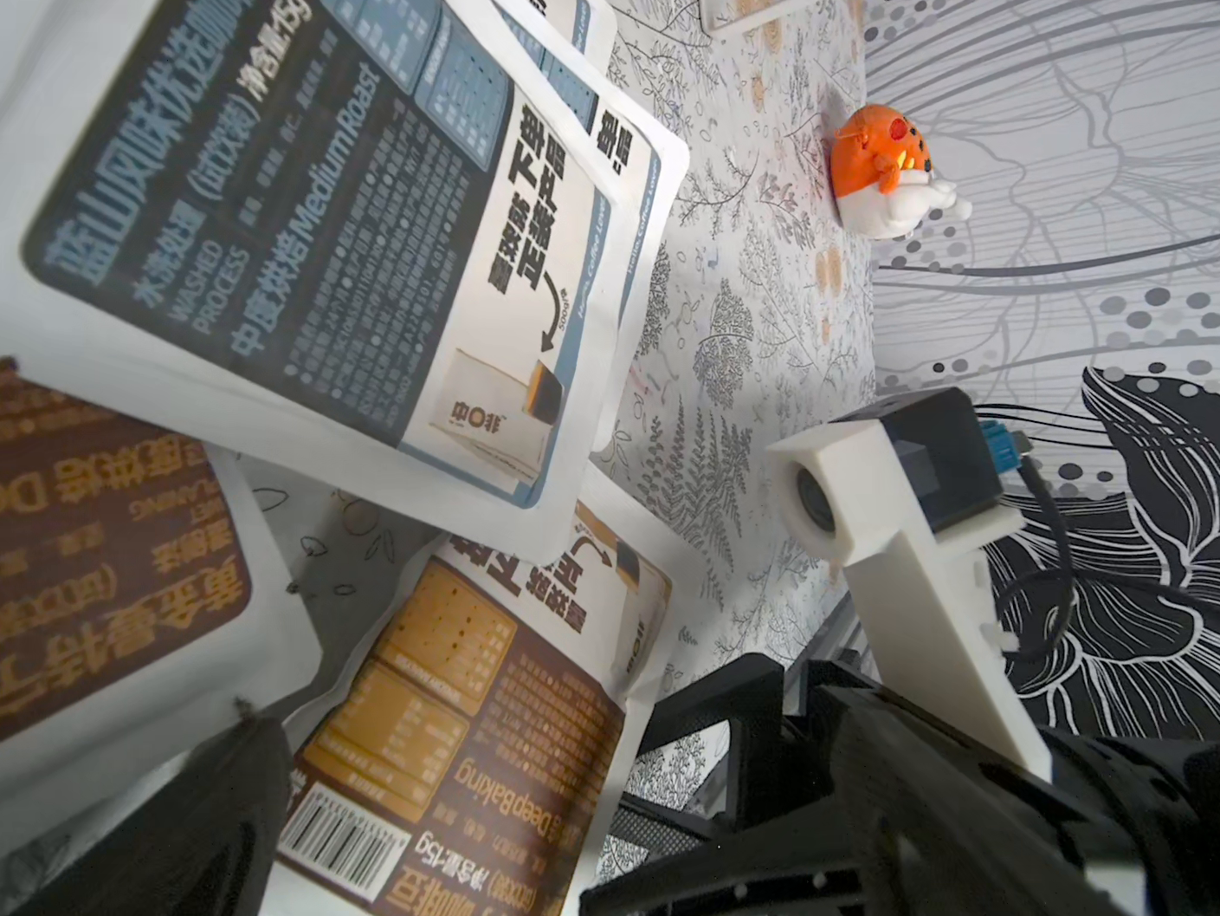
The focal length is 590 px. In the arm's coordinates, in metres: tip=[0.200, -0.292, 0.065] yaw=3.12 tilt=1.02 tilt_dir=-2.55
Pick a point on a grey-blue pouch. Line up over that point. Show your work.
Grey-blue pouch: at (268, 225)
Going straight down, the gripper lands at: (423, 689)
Offset right in the picture: about -0.036 m
Offset up in the picture: about 0.075 m
Picture right, in the arm's axes = (cos(yaw), sin(yaw)) = (cos(3.12), sin(3.12)) = (-1.000, 0.022)
Picture up, in the arm's axes = (-sin(yaw), cos(yaw)) = (-0.022, -1.000)
Move = offset right * picture right + offset up * picture up = -0.036 * (-1.000, 0.022) + 0.075 * (-0.022, -1.000) = (0.034, -0.076) m
New position = tip + move = (0.200, -0.292) + (0.034, -0.076) = (0.234, -0.368) m
Distance to move = sqrt(0.034^2 + (-0.076)^2) = 0.083 m
Lined up before moving (within 0.02 m)? 0.083 >= 0.02, so no
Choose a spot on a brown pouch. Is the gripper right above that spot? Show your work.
Brown pouch: at (477, 741)
Going straight down, the gripper lands at: (423, 689)
Offset right in the picture: about 0.011 m
Offset up in the picture: about -0.012 m
Picture right, in the arm's axes = (cos(yaw), sin(yaw)) = (cos(3.12), sin(3.12)) = (-1.000, 0.022)
Picture up, in the arm's axes = (-sin(yaw), cos(yaw)) = (-0.022, -1.000)
Move = offset right * picture right + offset up * picture up = 0.011 * (-1.000, 0.022) + (-0.012) * (-0.022, -1.000) = (-0.011, 0.012) m
New position = tip + move = (0.200, -0.292) + (-0.011, 0.012) = (0.189, -0.280) m
Distance to move = sqrt((-0.011)^2 + 0.012^2) = 0.016 m
Lined up (within 0.02 m)? 0.016 < 0.02, so yes
